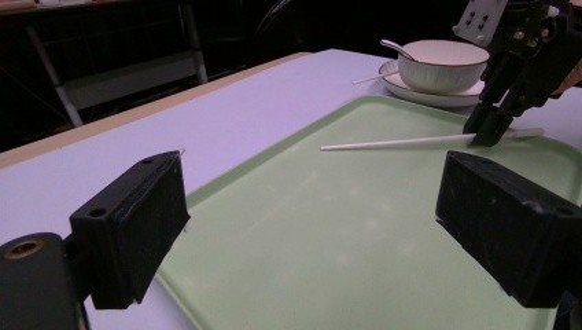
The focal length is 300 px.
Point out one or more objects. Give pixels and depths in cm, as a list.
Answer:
- tray (330, 227): 25.2 cm

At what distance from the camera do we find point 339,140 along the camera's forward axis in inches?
14.45

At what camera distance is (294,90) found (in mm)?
513

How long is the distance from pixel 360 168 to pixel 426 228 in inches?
3.79

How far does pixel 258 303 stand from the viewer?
0.20m

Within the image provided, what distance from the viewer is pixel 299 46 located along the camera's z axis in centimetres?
94.3

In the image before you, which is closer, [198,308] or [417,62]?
[198,308]

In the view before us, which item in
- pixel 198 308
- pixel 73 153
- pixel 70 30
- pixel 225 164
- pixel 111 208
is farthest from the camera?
pixel 70 30

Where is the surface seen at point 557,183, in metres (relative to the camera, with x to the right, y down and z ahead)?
(0.259, 0.018, 0.287)

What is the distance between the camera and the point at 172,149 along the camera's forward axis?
0.37m

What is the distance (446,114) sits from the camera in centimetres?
39.1

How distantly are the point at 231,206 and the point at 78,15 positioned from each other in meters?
1.18

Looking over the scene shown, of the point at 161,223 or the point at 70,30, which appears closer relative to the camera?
the point at 161,223

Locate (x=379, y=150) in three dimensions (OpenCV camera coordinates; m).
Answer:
(0.103, -0.017, 0.347)

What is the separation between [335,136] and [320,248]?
0.18 meters

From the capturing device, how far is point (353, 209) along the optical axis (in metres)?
0.27

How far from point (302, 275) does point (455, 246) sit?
12.1 cm

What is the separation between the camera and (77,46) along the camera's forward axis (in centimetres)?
162.0
